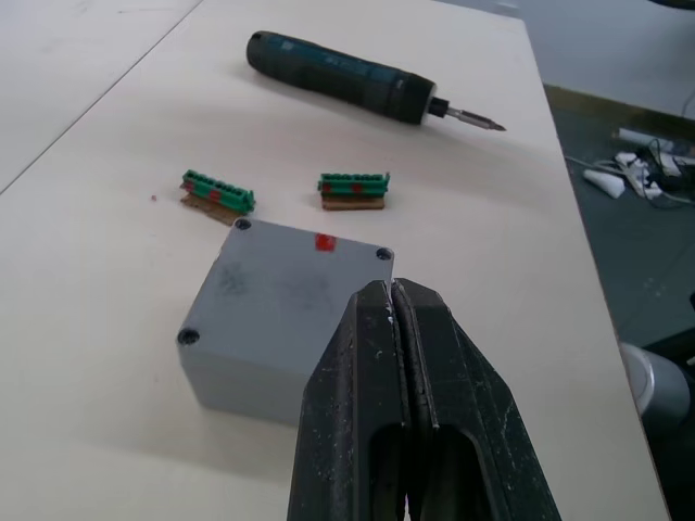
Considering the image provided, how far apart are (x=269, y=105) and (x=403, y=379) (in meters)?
0.308

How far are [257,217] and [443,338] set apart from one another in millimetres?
199

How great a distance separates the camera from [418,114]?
32.8 cm

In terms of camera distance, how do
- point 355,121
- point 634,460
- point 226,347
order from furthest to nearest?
point 355,121 → point 634,460 → point 226,347

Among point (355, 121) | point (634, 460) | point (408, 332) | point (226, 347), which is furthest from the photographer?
point (355, 121)

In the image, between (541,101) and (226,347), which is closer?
(226,347)

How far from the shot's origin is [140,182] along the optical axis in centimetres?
25.5

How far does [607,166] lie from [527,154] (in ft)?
4.281

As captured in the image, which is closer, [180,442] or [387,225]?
[180,442]

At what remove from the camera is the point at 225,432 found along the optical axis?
16.9 centimetres

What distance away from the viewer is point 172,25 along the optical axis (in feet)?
1.288

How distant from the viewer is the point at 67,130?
0.274 m

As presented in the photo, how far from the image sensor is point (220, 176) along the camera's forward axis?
269 mm

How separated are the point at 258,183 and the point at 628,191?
1.448m

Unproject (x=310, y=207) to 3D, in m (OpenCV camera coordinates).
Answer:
(-0.023, -0.031, 0.263)

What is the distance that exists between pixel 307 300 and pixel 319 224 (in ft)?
0.340

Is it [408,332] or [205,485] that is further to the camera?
[205,485]

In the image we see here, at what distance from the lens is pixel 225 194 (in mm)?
243

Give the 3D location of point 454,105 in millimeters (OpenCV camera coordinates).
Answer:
(92, -130, 367)

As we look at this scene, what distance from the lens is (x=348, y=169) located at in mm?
293

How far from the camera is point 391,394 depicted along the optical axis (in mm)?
60

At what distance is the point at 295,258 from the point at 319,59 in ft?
0.726

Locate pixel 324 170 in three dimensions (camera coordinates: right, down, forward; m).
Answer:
(-0.015, -0.058, 0.288)
